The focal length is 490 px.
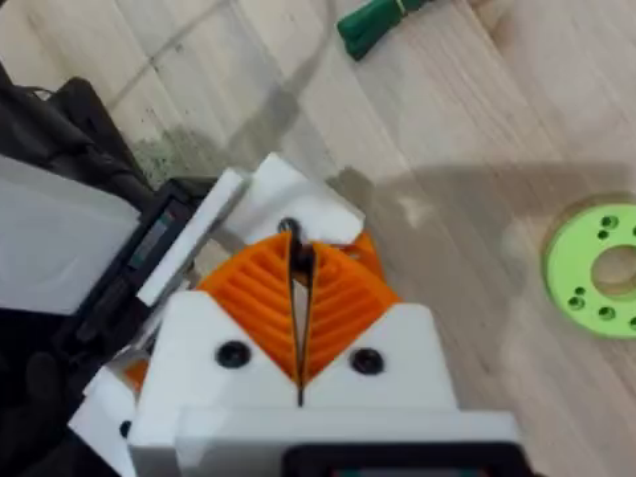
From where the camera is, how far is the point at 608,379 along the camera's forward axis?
35.6cm

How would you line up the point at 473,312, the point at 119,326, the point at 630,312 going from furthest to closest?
the point at 473,312 → the point at 630,312 → the point at 119,326

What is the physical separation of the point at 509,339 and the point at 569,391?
0.05m

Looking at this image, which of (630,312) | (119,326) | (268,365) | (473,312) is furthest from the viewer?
(473,312)

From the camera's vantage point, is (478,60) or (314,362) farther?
(478,60)

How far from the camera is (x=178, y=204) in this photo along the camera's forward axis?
0.20 meters

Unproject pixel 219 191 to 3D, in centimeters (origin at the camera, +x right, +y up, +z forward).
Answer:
(-4.1, 2.0, 19.9)

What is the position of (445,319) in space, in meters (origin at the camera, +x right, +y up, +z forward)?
(0.096, -0.062, 0.376)

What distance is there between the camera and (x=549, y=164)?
1.137 ft

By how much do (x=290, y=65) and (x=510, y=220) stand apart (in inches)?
7.94

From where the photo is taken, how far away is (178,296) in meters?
0.16

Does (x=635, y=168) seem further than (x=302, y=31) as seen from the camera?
No

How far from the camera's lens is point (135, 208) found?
0.727 ft

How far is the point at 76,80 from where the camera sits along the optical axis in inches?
16.10

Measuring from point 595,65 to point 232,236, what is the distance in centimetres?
27.6

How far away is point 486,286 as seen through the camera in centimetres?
36.6

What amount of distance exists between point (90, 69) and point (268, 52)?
0.543 ft

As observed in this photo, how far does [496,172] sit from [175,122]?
0.26 m

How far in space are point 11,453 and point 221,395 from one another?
1468 millimetres

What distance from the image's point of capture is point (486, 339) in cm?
37.1

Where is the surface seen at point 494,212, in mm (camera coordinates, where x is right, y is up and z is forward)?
(127, 19, 358)

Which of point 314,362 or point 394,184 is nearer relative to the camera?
point 314,362

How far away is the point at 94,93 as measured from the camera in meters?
0.41
